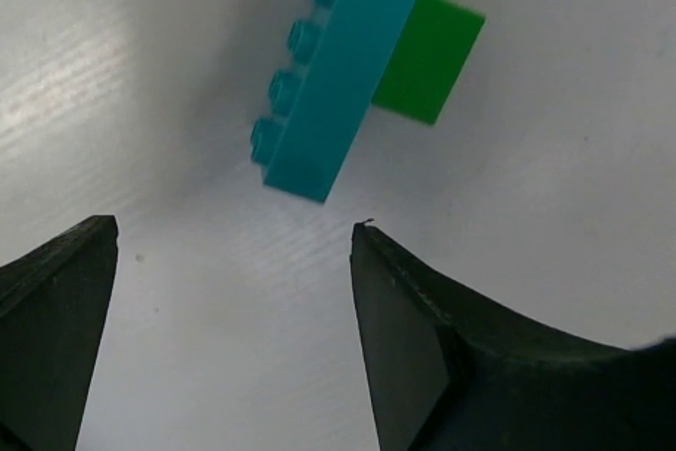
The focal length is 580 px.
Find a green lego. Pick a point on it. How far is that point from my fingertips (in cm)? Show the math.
Where the fingertips would meet: pixel (229, 235), depth ≈ 14.9 cm
Green lego: pixel (441, 31), depth ≈ 15.0 cm
Forward = object depth - fingertip depth = 15.0 - 14.9 = 0.1 cm
Right of the fingertips ≈ 5.5 cm
Down from the fingertips ≈ -5.3 cm
Distance = √(forward² + right² + down²) = √(0.1² + 5.5² + (-5.3)²) = 7.6 cm
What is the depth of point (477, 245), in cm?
20.6
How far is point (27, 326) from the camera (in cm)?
9.4
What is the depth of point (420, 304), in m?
0.090
